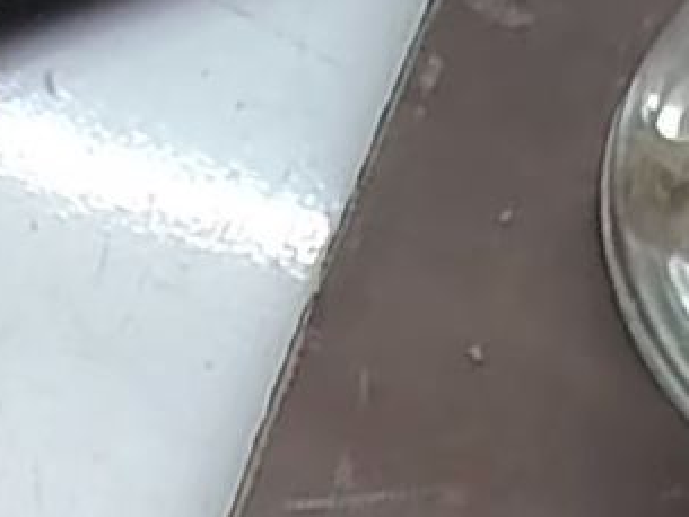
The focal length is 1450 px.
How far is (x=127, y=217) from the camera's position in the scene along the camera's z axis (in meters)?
0.178

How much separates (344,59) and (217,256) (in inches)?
1.27

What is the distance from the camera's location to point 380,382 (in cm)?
17.3

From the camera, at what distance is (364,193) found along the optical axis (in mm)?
178

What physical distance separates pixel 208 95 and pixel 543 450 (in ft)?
0.195

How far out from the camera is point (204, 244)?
0.179m

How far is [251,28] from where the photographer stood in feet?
0.626

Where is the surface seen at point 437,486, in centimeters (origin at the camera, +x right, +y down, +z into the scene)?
(1.0, 2.6, 17.2)

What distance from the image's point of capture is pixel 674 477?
0.587 ft

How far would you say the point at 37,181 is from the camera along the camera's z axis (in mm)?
177

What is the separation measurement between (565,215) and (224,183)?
41mm

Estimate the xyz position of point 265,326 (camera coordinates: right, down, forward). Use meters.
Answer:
(-0.010, 0.008, 0.177)

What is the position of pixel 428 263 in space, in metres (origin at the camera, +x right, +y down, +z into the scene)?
(0.010, 0.001, 0.179)

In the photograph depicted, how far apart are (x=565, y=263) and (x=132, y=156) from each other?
5.4cm

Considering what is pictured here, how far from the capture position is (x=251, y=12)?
0.192m

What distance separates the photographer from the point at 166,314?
17.5 cm

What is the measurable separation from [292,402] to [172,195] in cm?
3.1

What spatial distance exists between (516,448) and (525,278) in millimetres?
21
